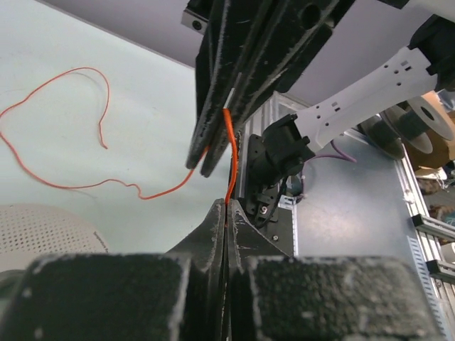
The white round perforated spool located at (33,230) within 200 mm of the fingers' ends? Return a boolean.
False
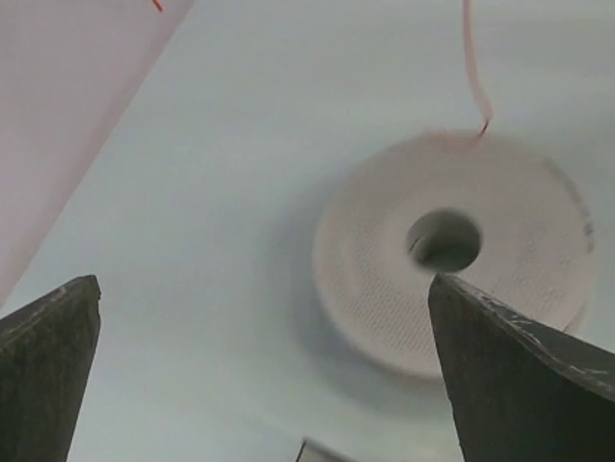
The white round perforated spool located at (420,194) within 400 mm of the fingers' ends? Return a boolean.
True
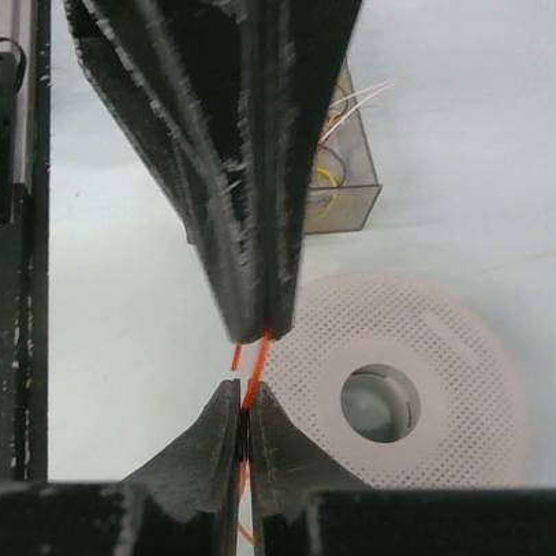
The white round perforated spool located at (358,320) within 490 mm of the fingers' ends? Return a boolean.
True
